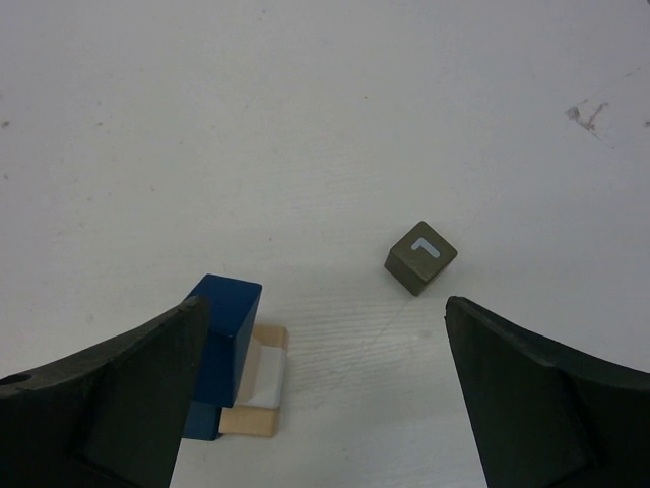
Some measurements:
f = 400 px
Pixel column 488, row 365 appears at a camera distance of 11.1 centimeters.
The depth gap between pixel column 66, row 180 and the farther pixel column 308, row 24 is 4.9 centimeters.
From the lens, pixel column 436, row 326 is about 24.1 centimeters away.
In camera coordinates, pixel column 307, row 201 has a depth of 27.1 centimeters.
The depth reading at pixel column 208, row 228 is 26.5 centimeters.
